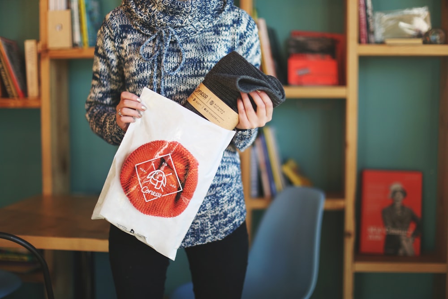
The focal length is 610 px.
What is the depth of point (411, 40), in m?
2.301
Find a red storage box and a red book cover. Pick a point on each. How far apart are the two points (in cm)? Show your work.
Red storage box: pixel (312, 70), depth ≈ 238.6 cm
Red book cover: pixel (390, 212), depth ≈ 249.8 cm
Difference across the image ≈ 65.9 cm
Depth difference = 249.8 − 238.6 = 11.2 cm
Straight-line distance = √(difference across the image² + depth difference²) = √(65.9² + 11.2²) = 66.8 cm
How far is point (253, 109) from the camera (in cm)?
142.1
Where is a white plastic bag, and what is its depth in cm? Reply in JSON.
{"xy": [161, 173], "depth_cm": 139.6}
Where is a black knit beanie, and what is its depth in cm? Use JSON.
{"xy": [239, 81], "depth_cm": 139.9}
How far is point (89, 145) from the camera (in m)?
2.724
